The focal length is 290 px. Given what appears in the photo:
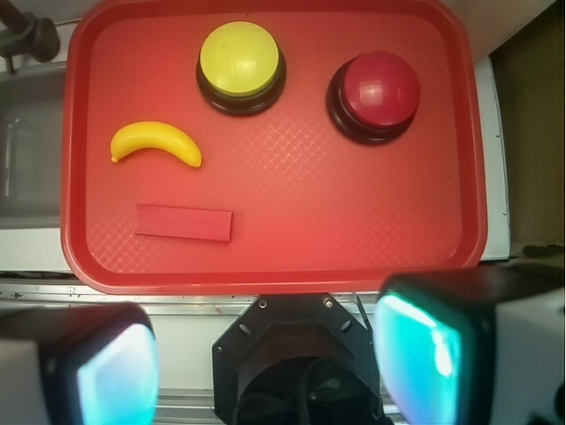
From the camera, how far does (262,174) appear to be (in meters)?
0.276

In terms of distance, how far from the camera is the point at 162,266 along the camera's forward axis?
10.70 inches

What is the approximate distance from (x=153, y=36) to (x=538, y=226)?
423 mm

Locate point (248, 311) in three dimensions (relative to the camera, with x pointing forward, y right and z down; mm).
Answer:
(267, -18, 87)

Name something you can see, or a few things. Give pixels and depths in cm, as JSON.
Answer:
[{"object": "banana", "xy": [156, 141], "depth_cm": 26.4}, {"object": "yellow button", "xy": [240, 59], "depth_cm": 24.3}]

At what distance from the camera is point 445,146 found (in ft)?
0.915

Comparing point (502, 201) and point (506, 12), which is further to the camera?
point (502, 201)

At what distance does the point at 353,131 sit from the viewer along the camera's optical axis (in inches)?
10.50

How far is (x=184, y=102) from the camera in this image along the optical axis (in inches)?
11.02

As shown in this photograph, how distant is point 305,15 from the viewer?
0.930ft

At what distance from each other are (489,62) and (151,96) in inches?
14.18

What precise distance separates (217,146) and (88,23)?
18.4 cm

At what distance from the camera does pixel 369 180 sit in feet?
0.909

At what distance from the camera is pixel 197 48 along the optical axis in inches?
11.12

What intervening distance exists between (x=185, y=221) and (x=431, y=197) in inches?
9.25

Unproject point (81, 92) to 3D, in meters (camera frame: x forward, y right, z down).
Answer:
(0.275, -0.185, -0.123)
